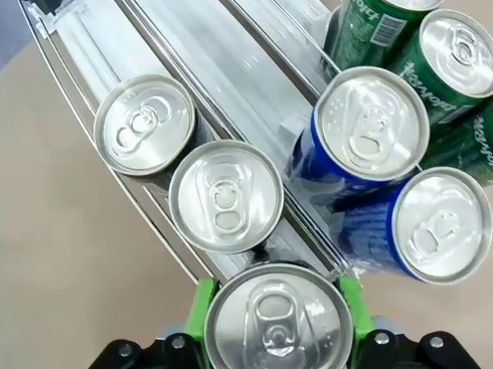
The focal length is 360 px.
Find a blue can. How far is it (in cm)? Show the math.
Location: (363, 140)
Endpoints: (313, 111), (405, 174)
Size in pixels = √((405 - 313)² + (174 - 111)²) = 112 px
Actual size ≈ 4.8 cm
Distance = focal length · actual size / size in pixels = 360 · 4.8 / 112 = 15.4 cm
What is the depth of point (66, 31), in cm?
29.1
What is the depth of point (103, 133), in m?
0.16
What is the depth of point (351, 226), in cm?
21.6
